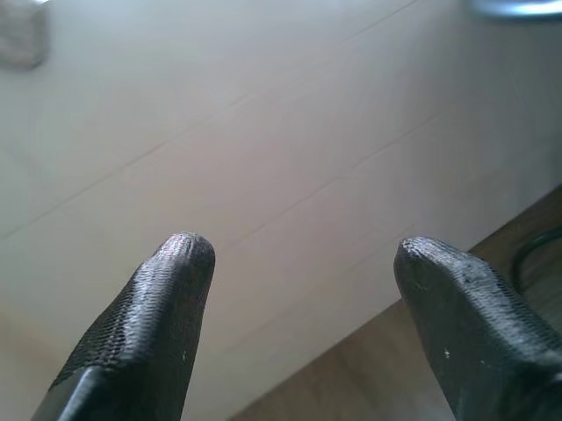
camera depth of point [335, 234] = 857 millimetres
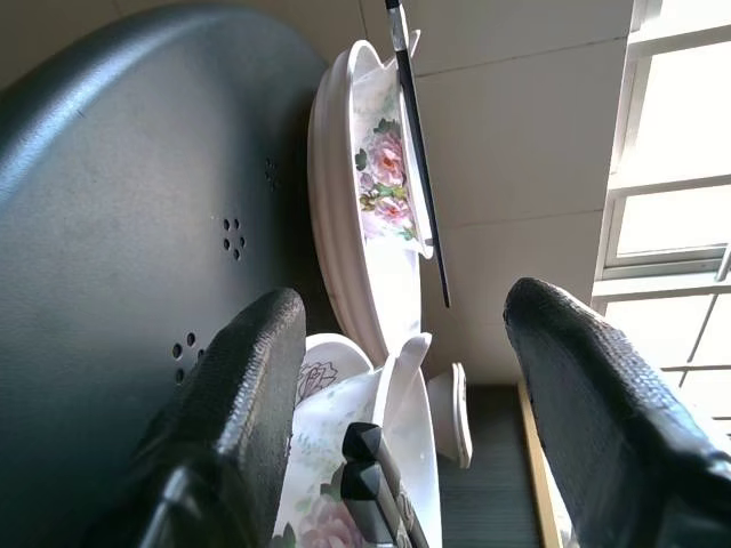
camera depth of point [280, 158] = 242 millimetres
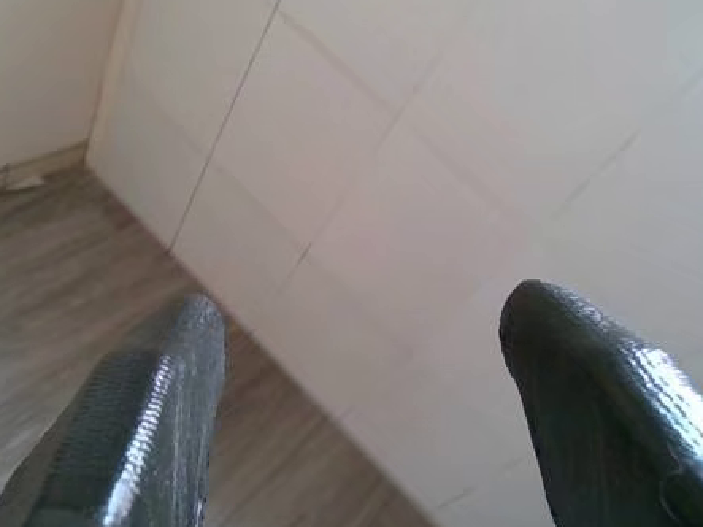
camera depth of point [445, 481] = 948 millimetres
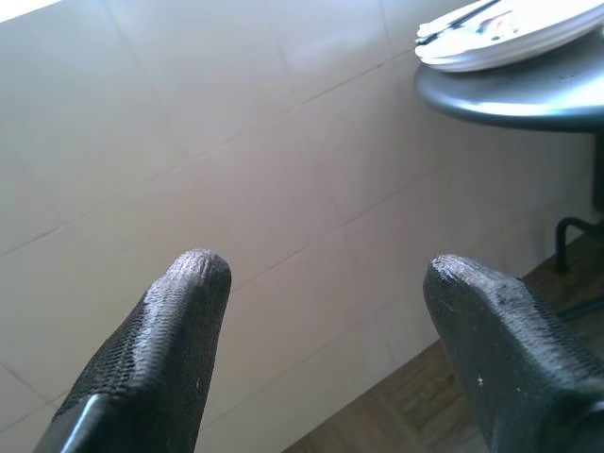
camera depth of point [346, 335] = 886 millimetres
